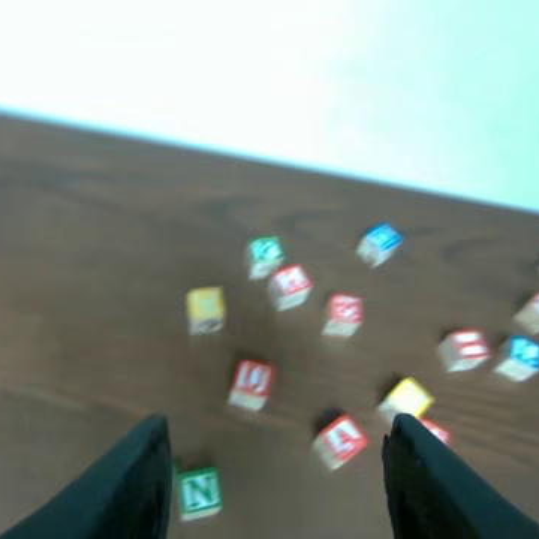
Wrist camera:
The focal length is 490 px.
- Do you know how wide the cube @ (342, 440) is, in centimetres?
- 4.3 centimetres
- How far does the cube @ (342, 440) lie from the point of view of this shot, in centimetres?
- 41.1 centimetres
